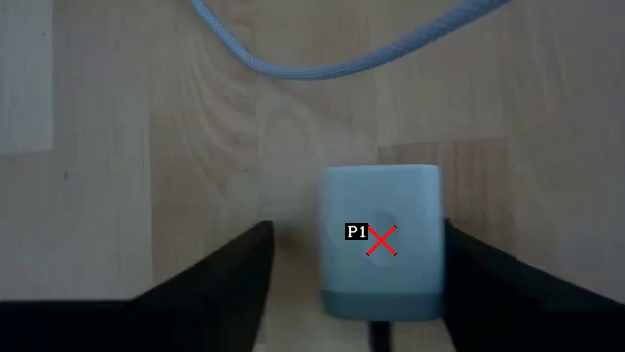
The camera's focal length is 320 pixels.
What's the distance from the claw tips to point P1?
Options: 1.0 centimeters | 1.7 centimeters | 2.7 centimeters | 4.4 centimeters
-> 2.7 centimeters
